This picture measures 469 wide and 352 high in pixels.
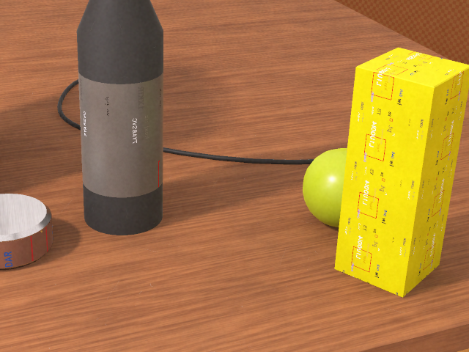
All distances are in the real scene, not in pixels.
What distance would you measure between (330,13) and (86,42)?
34.16 inches

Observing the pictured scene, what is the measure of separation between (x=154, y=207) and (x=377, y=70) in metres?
0.258

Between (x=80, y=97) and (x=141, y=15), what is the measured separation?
0.096 meters

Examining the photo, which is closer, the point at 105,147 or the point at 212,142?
the point at 105,147

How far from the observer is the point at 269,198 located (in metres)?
0.898

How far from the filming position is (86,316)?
70.1 cm

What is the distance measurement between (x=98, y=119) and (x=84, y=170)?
0.062 m

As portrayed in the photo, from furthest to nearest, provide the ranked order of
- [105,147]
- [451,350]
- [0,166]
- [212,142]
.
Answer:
[212,142]
[0,166]
[105,147]
[451,350]

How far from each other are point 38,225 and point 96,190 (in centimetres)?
6.9

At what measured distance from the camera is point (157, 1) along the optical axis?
61.88 inches

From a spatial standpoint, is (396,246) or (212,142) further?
(212,142)

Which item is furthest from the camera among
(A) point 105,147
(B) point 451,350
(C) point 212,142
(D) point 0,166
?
(C) point 212,142

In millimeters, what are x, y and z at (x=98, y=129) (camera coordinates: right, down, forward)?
(-121, -41, 775)

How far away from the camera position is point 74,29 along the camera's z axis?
139.6cm

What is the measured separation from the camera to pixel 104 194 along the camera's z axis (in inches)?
31.56

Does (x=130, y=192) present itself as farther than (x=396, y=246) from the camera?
Yes

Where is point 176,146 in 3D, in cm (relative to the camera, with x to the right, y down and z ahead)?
(-6.6, -3.4, 100.5)

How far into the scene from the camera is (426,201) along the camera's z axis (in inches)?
28.24

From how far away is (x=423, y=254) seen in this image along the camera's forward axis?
75.2 cm

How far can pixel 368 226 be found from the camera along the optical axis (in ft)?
2.426

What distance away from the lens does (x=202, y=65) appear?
4.145 feet

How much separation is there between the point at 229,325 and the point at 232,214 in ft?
0.606

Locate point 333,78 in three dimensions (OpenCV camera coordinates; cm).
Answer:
(14.0, -13.7, 123.5)
